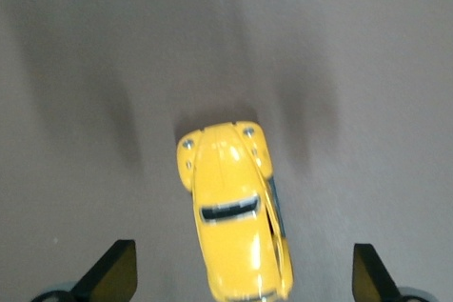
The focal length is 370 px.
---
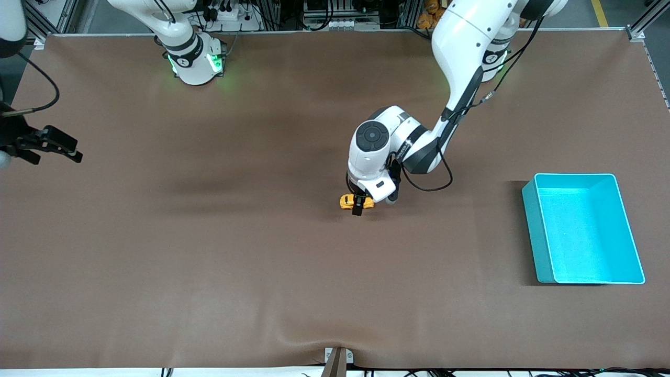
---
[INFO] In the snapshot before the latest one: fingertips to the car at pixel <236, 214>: 2.2 cm.
